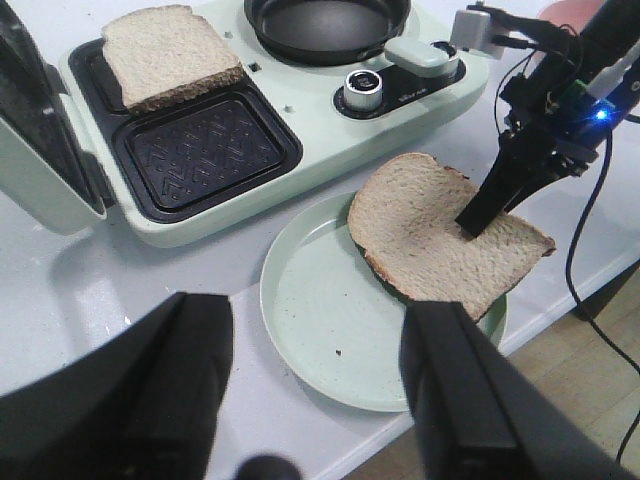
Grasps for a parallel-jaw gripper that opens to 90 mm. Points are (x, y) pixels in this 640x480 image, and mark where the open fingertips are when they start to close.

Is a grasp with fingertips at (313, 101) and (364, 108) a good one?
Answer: No

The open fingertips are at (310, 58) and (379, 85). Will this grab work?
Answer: No

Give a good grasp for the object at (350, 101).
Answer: [[336, 95], [387, 101]]

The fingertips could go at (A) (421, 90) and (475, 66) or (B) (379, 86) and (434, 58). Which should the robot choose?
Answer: B

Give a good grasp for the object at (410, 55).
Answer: [[378, 78], [449, 75]]

